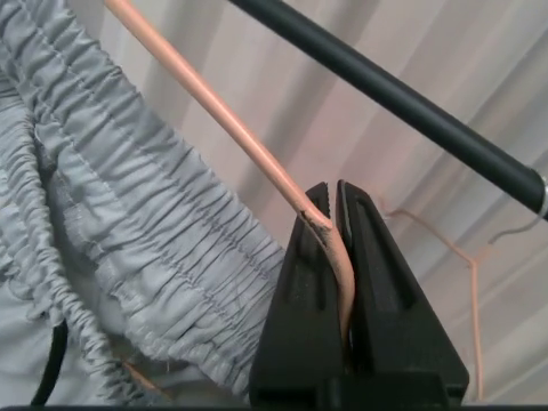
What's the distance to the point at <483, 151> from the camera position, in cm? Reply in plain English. The point at <483, 151> sits about 29cm away.
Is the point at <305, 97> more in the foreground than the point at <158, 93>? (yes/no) Yes
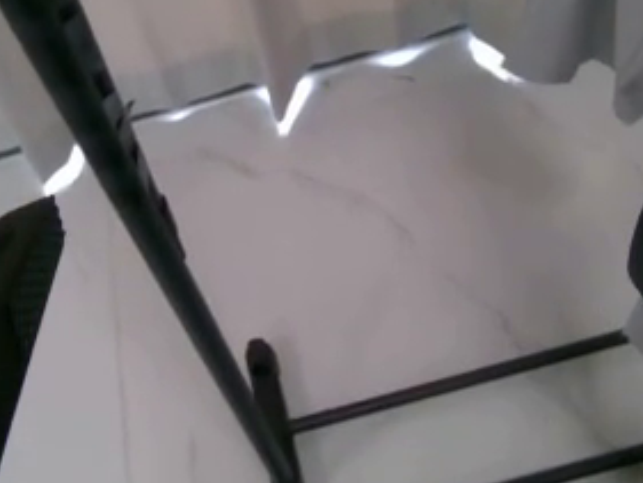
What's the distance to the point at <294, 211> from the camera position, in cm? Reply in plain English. The point at <294, 211> sits about 116cm away.
